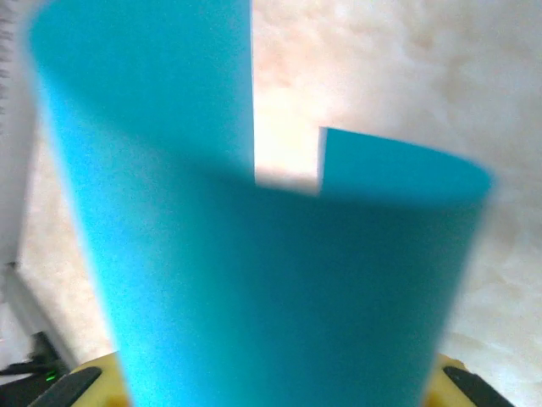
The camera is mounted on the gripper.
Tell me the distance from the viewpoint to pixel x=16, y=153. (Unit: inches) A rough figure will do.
23
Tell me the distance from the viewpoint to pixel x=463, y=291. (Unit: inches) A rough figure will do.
6
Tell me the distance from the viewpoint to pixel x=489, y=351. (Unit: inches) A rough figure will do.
6
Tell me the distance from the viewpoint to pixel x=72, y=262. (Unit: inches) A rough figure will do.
17
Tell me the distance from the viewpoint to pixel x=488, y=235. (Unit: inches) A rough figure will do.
6
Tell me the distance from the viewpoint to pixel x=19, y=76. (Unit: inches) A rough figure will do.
22
